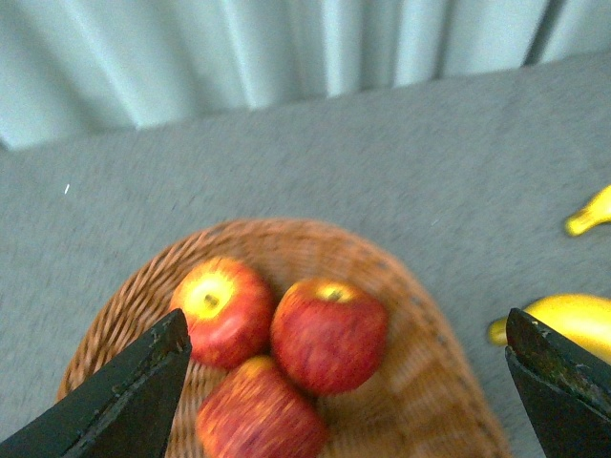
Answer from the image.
Operator: Does the banana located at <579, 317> come after or before the image centre in a left-to-right scan?
Robot: after
Operator: If someone at the camera is told to take the leftmost of the two, which do they pick, the banana or the dark red apple located at <329, 326>?
Robot: the dark red apple
